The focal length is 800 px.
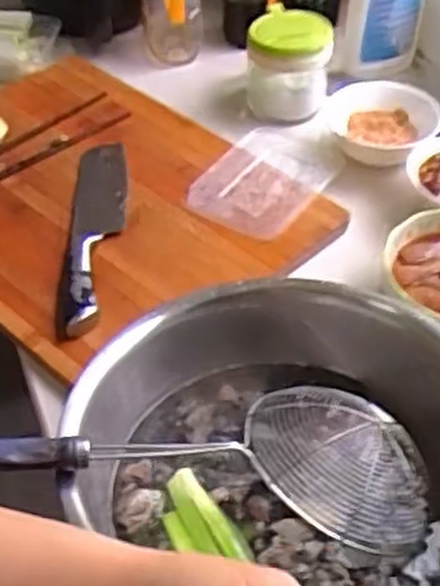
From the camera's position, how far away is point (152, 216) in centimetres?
85.1

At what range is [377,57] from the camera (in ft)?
3.534

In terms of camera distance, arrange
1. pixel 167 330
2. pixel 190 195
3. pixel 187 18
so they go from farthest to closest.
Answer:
1. pixel 187 18
2. pixel 190 195
3. pixel 167 330

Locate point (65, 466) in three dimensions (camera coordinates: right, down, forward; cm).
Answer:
(-9.5, 10.7, 48.1)

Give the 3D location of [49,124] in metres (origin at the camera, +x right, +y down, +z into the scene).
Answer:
(-0.199, -0.193, 0.963)

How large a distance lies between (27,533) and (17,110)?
2.451 ft

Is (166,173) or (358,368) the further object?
(166,173)

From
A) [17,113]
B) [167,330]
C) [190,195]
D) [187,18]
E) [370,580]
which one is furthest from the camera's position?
[187,18]

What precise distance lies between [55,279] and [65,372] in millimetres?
98

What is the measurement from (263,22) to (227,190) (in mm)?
240

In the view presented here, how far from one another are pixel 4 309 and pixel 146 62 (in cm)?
50.5

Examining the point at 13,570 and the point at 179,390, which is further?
the point at 179,390

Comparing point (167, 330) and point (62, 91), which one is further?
point (62, 91)

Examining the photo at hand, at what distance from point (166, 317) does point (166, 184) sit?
1.048ft

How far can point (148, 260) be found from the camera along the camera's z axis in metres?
0.786

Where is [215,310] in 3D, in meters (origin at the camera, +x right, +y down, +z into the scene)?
(-0.004, 0.015, 0.628)

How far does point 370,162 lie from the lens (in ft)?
2.976

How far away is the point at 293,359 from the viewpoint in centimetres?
64.5

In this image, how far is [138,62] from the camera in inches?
44.00

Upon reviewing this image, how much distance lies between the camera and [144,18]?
112.6 centimetres

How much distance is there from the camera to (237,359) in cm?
64.6

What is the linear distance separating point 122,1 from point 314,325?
696 mm

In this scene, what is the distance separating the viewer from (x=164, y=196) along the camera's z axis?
868 mm
